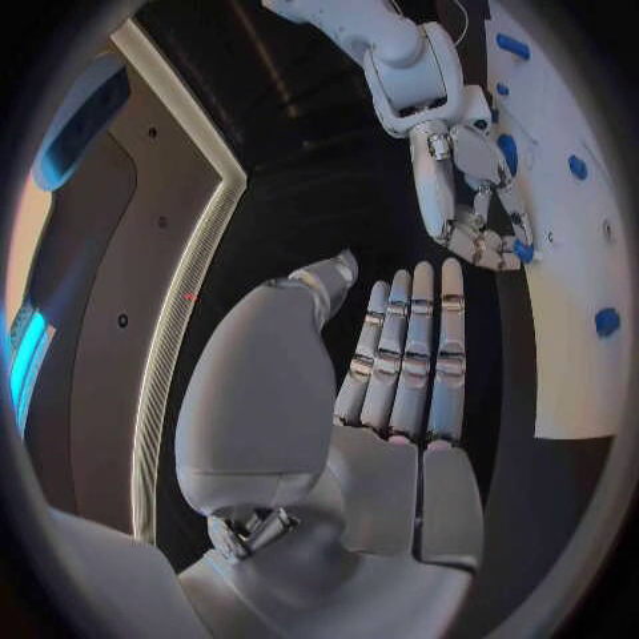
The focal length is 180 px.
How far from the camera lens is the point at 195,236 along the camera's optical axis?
1.024 meters

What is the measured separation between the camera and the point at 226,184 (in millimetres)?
1296

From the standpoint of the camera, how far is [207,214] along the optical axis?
1.116m

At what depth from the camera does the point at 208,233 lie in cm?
111.0

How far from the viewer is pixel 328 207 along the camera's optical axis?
0.876 m

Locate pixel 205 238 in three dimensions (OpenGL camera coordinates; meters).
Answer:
(-0.848, 0.474, -1.091)

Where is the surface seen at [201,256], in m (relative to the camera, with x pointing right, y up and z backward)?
(-0.842, 0.358, -1.054)

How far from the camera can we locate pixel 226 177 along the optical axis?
50.77 inches

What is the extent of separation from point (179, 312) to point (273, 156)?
1285 millimetres

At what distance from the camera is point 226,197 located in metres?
1.272

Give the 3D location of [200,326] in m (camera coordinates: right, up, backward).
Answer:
(-0.706, -0.029, -0.896)

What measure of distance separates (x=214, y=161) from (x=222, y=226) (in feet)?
1.798

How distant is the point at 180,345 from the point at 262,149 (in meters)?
1.433

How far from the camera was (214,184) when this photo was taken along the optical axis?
1.199m

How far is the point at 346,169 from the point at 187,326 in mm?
1251

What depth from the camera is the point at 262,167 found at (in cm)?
141.1
